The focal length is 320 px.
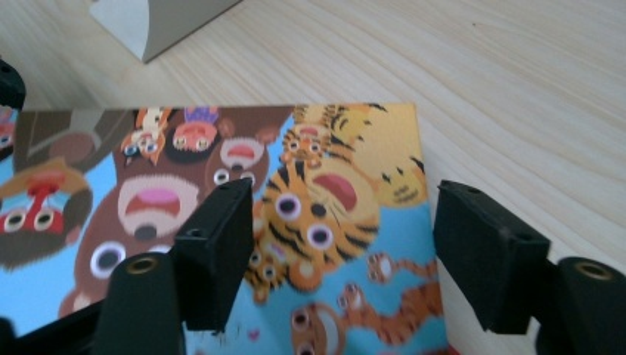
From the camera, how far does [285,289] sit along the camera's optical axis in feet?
0.284

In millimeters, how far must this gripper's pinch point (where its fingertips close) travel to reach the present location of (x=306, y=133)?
25

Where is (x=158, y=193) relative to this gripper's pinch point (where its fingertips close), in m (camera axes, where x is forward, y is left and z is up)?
(0.002, 0.064, 0.001)

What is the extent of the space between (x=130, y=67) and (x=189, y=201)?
146 mm

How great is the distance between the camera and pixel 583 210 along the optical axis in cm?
13.7

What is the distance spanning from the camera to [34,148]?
0.131 m

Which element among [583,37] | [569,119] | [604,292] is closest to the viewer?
[604,292]

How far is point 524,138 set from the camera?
0.156 m

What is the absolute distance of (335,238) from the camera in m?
0.093

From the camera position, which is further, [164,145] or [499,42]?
[499,42]

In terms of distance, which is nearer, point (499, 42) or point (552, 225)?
point (552, 225)

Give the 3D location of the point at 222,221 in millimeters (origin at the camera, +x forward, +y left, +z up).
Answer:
(70, 20, -10)

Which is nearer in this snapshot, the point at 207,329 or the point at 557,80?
the point at 207,329

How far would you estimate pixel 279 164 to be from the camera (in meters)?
0.106

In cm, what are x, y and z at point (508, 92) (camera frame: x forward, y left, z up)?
(16.9, -10.4, 4.5)

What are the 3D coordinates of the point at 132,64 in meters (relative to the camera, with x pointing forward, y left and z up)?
(0.204, 0.115, 0.072)

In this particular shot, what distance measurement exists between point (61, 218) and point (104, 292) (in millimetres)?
46

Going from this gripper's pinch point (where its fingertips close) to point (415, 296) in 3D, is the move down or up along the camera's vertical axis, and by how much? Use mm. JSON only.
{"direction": "down", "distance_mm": 25}

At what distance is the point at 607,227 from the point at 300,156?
0.436 feet

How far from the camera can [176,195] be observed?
11.1 cm

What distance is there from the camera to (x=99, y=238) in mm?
97

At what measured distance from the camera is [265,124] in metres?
0.119

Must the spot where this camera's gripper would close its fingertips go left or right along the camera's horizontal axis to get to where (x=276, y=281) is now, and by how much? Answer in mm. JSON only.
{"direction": "left", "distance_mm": 19}

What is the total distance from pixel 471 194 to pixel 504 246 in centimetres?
2.0

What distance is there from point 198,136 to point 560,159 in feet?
0.528

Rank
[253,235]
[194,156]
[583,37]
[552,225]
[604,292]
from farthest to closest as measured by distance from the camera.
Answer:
[583,37] → [552,225] → [194,156] → [253,235] → [604,292]

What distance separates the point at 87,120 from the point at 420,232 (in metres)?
0.140
